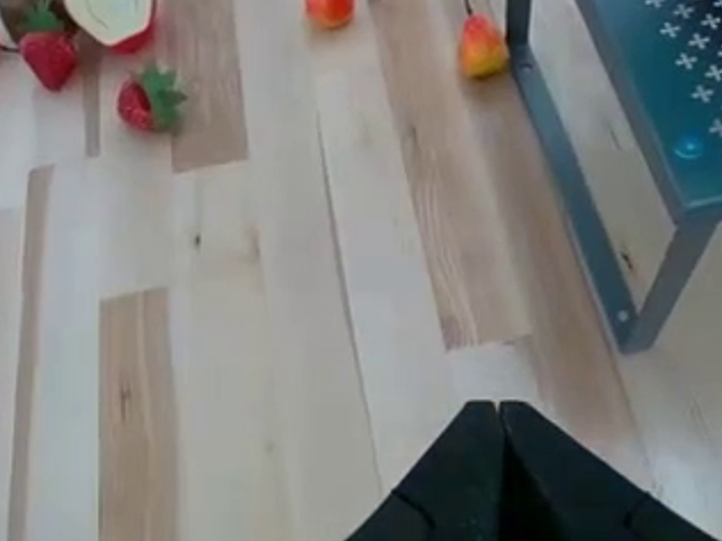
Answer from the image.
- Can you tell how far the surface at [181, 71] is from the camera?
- About 489 mm
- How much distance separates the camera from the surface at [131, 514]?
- About 353 mm
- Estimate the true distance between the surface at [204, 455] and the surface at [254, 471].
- About 27 mm
